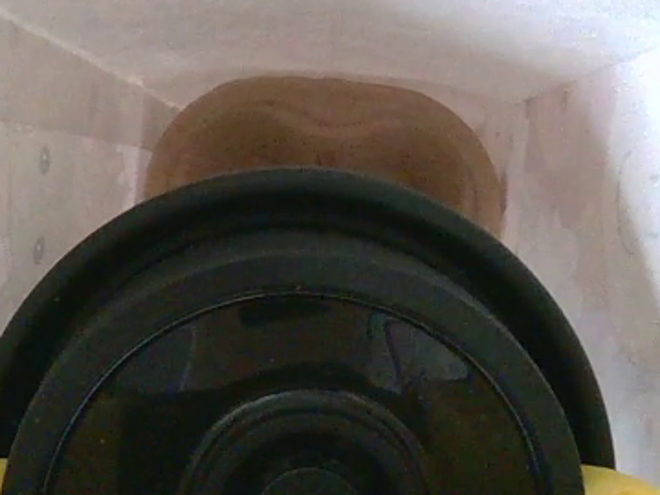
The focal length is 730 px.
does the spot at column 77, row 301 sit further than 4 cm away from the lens Yes
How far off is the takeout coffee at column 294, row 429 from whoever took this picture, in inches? 3.0 in
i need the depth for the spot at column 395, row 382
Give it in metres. 0.080 m
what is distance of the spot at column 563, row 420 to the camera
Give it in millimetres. 81 mm
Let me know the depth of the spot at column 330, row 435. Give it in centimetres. 7.7 cm
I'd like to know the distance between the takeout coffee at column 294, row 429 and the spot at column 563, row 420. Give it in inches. 1.2 in
